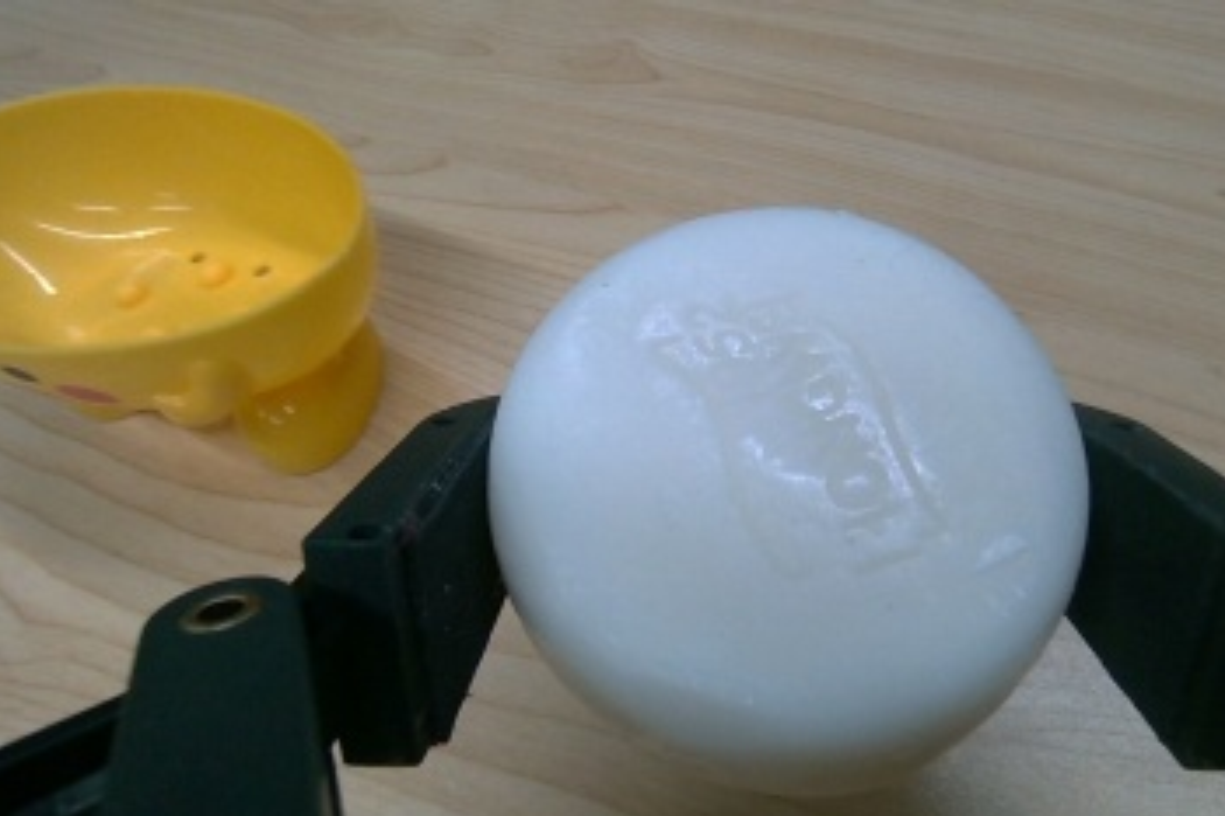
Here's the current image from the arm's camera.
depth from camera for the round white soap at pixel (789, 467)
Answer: around 2.6 in
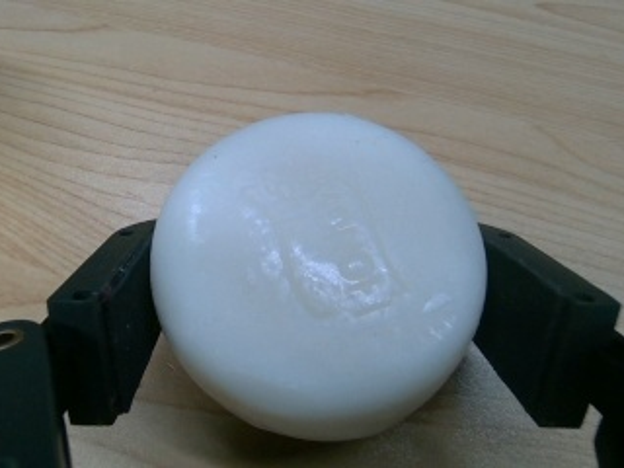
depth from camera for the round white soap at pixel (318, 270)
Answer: around 2.6 in
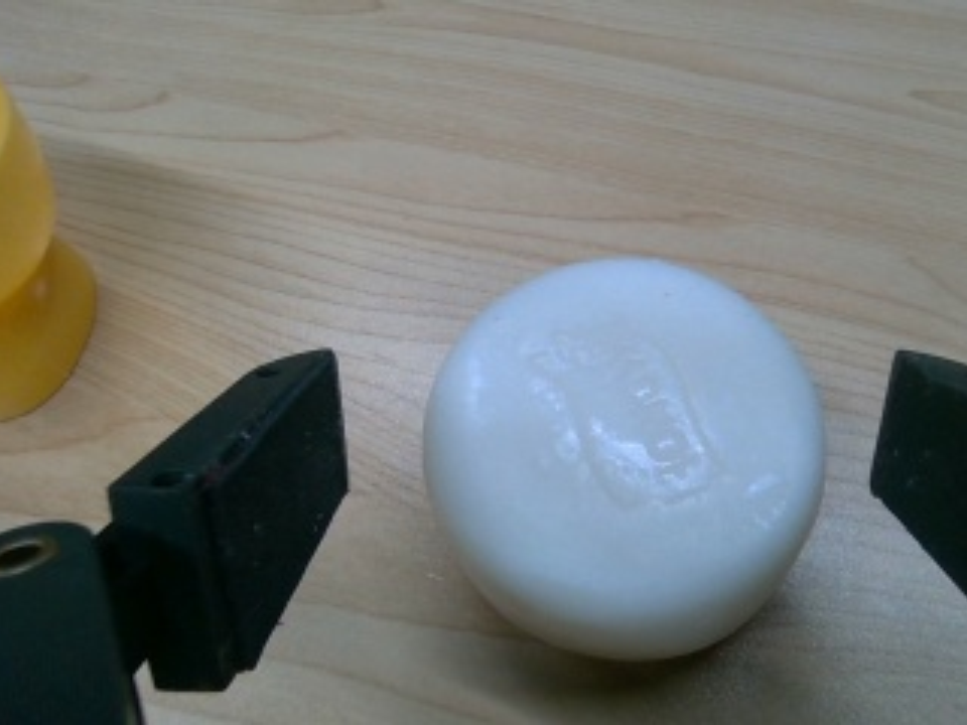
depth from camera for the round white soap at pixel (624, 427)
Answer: around 4.0 in
